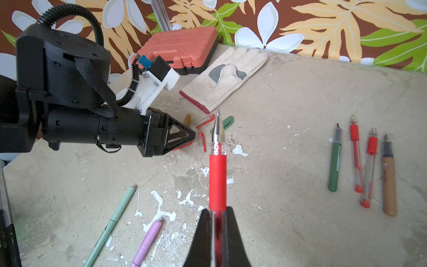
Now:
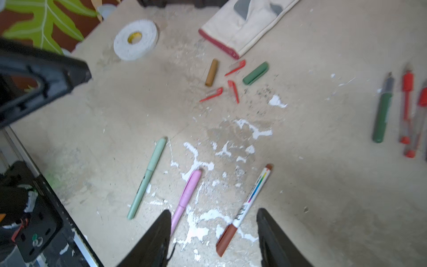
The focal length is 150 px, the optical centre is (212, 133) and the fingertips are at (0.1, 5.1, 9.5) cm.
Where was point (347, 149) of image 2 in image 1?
[304, 199]
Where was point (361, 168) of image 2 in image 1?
[319, 220]
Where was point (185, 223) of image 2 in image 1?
out of view
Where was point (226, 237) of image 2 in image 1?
out of view
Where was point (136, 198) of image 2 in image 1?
[93, 252]
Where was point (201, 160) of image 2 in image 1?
[164, 210]
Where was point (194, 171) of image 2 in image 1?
[154, 221]
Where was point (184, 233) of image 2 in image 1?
out of view
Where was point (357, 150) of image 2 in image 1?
[314, 199]
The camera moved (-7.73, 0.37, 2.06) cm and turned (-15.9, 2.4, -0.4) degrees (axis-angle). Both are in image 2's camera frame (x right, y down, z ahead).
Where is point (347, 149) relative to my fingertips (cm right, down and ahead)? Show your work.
In image 1: (304, 199)
Lens distortion: small
Without the rotation = (304, 199) rotated by (15.9, -2.4, 0.4) degrees = (289, 153)
Parallax in x = 289 - 347 = -58 px
Pixels from centre = 289 - 212 = 77 px
Depth = (focal length · move right - pixels from centre · move ahead) / parallax = (150 · (-7.73) - 77 · 2.06) / (-58) = (-1159.5 - 158.62) / (-58) = -1318.12 / (-58) = 22.7 cm
Right of the camera = (x - centre x) · depth / focal length = (347 - 212) · 22.7 / 150 = 20.4 cm
Down from the camera = (y - centre y) · depth / focal length = (149 - 133) · 22.7 / 150 = 2.4 cm
Offset = (right, down, depth) - fingertips = (20.4, 2.4, 22.7) - (0.1, 5.1, 9.5) = (20.3, -2.7, 13.2) cm
If I closed now, would that point be between the fingertips? no
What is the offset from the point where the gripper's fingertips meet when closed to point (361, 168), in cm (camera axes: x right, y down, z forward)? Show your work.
In image 1: (319, 220)
Lens distortion: small
Without the rotation = (319, 220) rotated by (15.9, -2.4, 0.4) degrees = (299, 170)
Parallax in x = 299 - 361 = -62 px
Pixels from centre = 299 - 212 = 87 px
Depth = (focal length · move right - pixels from centre · move ahead) / parallax = (150 · (-7.73) - 87 · 2.06) / (-62) = (-1159.5 - 179.22) / (-62) = -1338.72 / (-62) = 21.6 cm
Right of the camera ≈ 21.4 cm
Down from the camera ≈ 4.8 cm
Offset = (right, down, depth) - fingertips = (21.4, 4.8, 21.6) - (0.1, 5.1, 9.5) = (21.3, -0.3, 12.1) cm
If I closed now, would that point be between the fingertips? no
